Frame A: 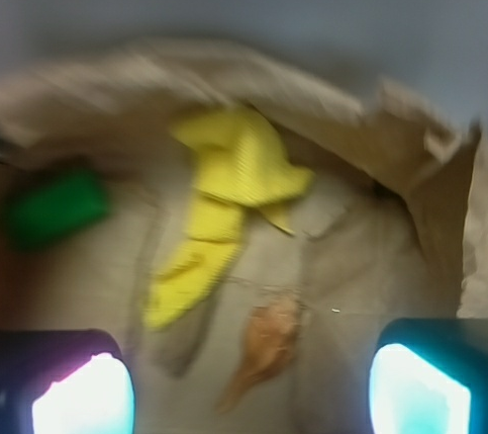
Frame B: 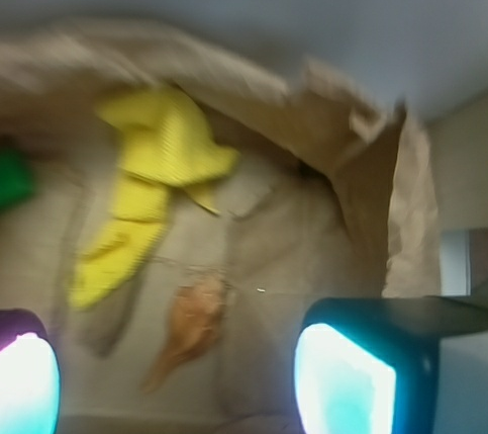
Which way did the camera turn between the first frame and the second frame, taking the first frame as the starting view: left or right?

right

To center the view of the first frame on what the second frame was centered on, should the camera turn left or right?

right

